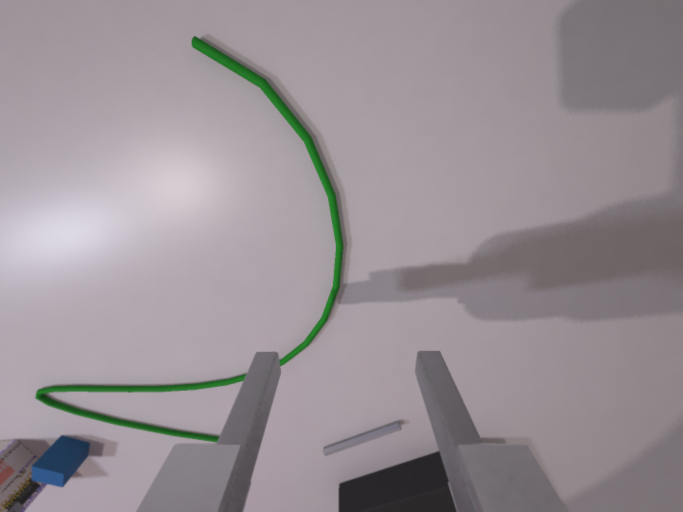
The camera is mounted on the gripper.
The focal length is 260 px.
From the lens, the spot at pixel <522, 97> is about 0.120 metres away.
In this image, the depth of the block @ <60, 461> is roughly 0.222 metres.
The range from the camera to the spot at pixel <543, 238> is 0.149 metres.
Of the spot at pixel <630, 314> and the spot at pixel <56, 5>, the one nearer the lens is the spot at pixel <56, 5>.
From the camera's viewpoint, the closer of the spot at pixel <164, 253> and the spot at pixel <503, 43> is the spot at pixel <503, 43>.
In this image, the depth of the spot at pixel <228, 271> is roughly 0.161 metres.
